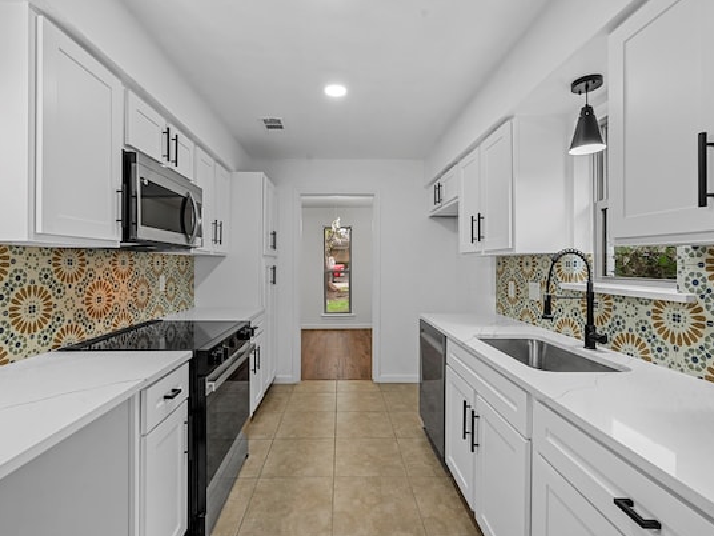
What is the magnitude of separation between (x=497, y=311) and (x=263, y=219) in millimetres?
2187

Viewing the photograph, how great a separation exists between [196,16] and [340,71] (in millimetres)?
895

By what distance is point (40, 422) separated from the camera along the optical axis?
3.61 ft

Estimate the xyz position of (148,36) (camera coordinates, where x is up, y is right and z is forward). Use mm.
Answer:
(1166, -1053, 2180)

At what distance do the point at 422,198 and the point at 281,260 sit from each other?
170 centimetres

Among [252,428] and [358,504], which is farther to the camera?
[252,428]

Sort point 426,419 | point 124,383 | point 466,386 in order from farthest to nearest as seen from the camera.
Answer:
point 426,419
point 466,386
point 124,383

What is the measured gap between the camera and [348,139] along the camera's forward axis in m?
4.06

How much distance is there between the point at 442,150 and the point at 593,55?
214 cm

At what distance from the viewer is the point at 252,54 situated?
2.42 meters

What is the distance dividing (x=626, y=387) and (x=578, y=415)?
1.30 feet

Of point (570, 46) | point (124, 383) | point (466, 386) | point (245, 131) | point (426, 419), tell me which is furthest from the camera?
point (245, 131)

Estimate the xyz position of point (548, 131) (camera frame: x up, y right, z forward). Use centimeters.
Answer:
(77, 108, 247)

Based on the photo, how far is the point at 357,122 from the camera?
3.57 meters

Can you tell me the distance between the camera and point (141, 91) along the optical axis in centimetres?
216

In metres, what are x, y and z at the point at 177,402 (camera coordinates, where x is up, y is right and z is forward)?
(-0.57, -0.76, 1.83)

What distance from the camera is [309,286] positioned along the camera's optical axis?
28.7ft

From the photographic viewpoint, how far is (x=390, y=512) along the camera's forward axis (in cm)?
231

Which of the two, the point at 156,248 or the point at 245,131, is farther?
the point at 245,131

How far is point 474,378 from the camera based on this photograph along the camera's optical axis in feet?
6.97

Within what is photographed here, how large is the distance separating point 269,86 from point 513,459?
2.55 meters

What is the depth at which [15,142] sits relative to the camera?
4.53ft

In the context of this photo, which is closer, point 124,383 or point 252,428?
point 124,383
